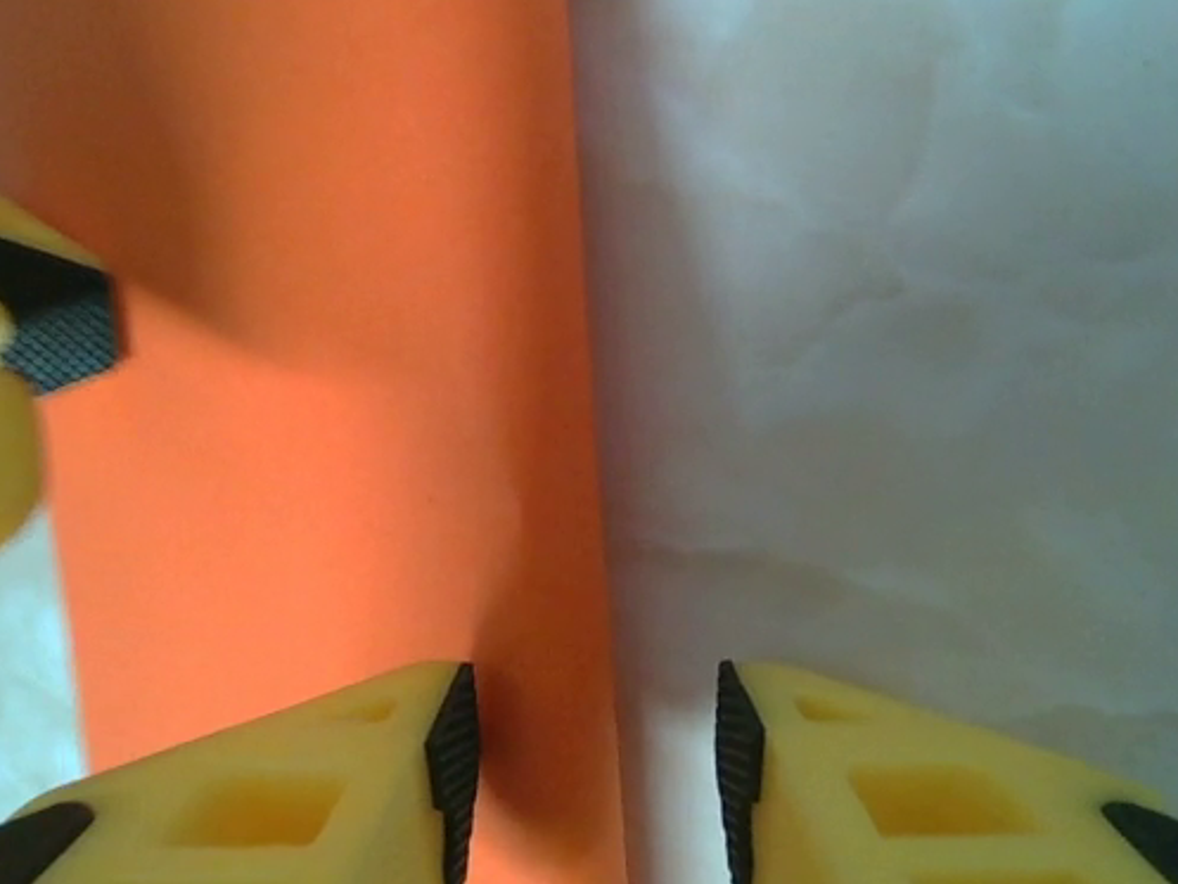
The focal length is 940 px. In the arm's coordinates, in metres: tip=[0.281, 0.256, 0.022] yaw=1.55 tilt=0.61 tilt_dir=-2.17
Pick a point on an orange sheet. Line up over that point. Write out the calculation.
Orange sheet: pixel (257, 10)
Spot straight below the gripper: (656, 656)
Offset right in the picture ≈ -0.050 m
Offset up in the picture ≈ 0.073 m
Picture right, in the arm's axes = (cos(yaw), sin(yaw)) = (cos(1.55), sin(1.55)) = (0.021, 1.000)
Picture up, in the arm's axes = (-sin(yaw), cos(yaw)) = (-1.000, 0.021)
Move = offset right · picture right + offset up · picture up = -0.050 · (0.021, 1.000) + 0.073 · (-1.000, 0.021) = (-0.074, -0.048) m
New position = tip + move = (0.281, 0.256) + (-0.074, -0.048) = (0.207, 0.208) m
Length of the move = √((-0.074)² + (-0.048)²) = 0.088 m
Lined up already (within 0.02 m)? 0.088 ≥ 0.02, so no
